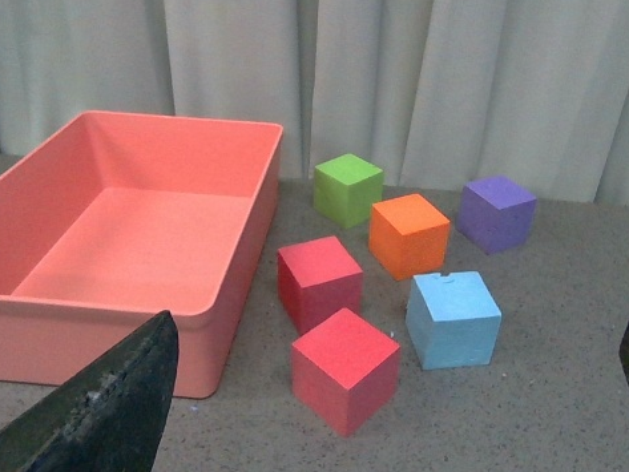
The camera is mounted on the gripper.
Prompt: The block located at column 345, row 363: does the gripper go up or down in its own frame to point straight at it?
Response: down

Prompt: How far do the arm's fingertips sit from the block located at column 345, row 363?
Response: 29.4 cm

